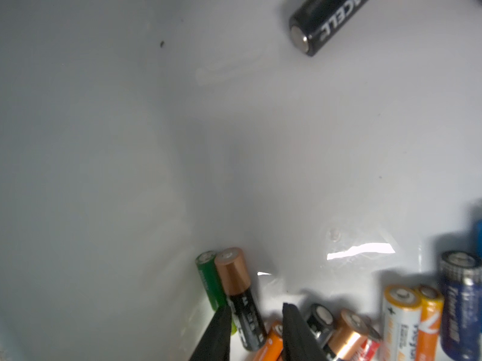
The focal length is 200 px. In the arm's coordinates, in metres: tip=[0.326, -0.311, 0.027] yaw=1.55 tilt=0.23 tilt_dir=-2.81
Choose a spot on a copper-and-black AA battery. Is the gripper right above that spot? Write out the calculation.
Copper-and-black AA battery: at (229, 261)
Spot straight below the gripper: (258, 290)
Offset right in the image ≈ -0.013 m
Offset up in the image ≈ 0.019 m
Image right, in the arm's axes = (cos(yaw), sin(yaw)) = (cos(1.55), sin(1.55)) = (0.021, 1.000)
Image up, in the arm's axes = (-sin(yaw), cos(yaw)) = (-1.000, 0.021)
Move = offset right × image right + offset up × image up = -0.013 × (0.021, 1.000) + 0.019 × (-1.000, 0.021) = (-0.019, -0.013) m
Target = tip + move = (0.326, -0.311) + (-0.019, -0.013) = (0.307, -0.324) m
Distance to move = √((-0.019)² + (-0.013)²) = 0.023 m
Lined up (within 0.02 m)? 0.023 ≥ 0.02, so no
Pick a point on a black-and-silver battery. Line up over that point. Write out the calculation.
Black-and-silver battery: at (320, 319)
Spot straight below the gripper: (258, 290)
Offset right in the image ≈ 0.030 m
Offset up in the image ≈ -0.009 m
Image right, in the arm's axes = (cos(yaw), sin(yaw)) = (cos(1.55), sin(1.55)) = (0.021, 1.000)
Image up, in the arm's axes = (-sin(yaw), cos(yaw)) = (-1.000, 0.021)
Move = offset right × image right + offset up × image up = 0.030 × (0.021, 1.000) + (-0.009) × (-1.000, 0.021) = (0.010, 0.030) m
Target = tip + move = (0.326, -0.311) + (0.010, 0.030) = (0.336, -0.281) m
Distance to move = √(0.010² + 0.030²) = 0.032 m
Lined up before the move (within 0.02 m)? 0.032 ≥ 0.02, so no
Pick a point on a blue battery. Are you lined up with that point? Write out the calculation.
Blue battery: at (462, 267)
Spot straight below the gripper: (258, 290)
Offset right in the image ≈ 0.084 m
Offset up in the image ≈ 0.024 m
Image right, in the arm's axes = (cos(yaw), sin(yaw)) = (cos(1.55), sin(1.55)) = (0.021, 1.000)
Image up, in the arm's axes = (-sin(yaw), cos(yaw)) = (-1.000, 0.021)
Move = offset right × image right + offset up × image up = 0.084 × (0.021, 1.000) + 0.024 × (-1.000, 0.021) = (-0.022, 0.085) m
Target = tip + move = (0.326, -0.311) + (-0.022, 0.085) = (0.304, -0.226) m
Distance to move = √((-0.022)² + 0.085²) = 0.088 m
Lined up (within 0.02 m)? 0.088 ≥ 0.02, so no
